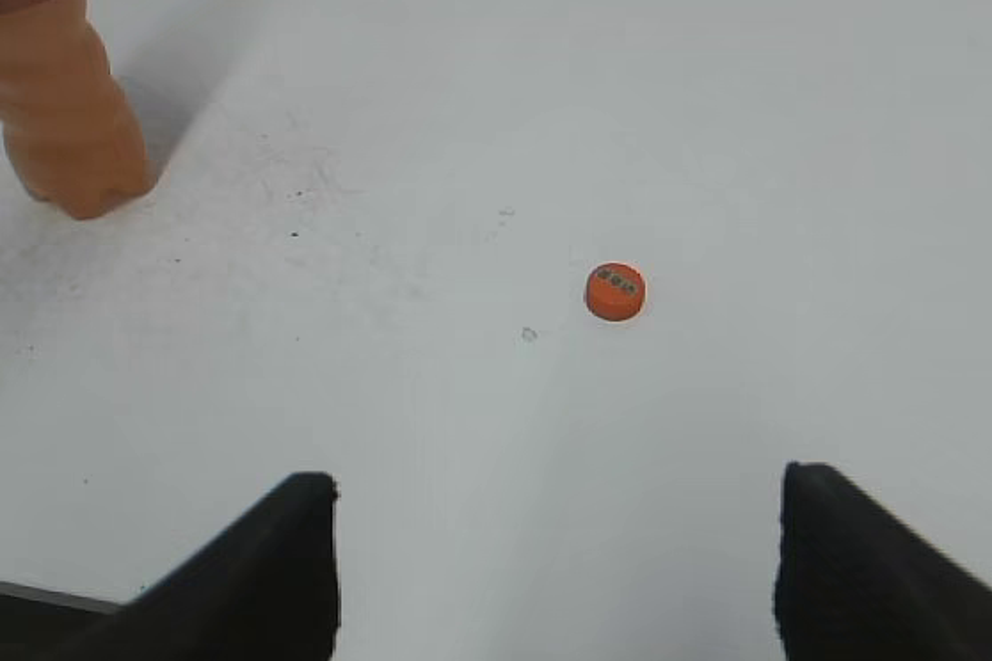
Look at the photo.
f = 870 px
(1) How close are the fingertips to the orange bottle seen at (73,137), distance-wise in cm?
Solution: 37.4
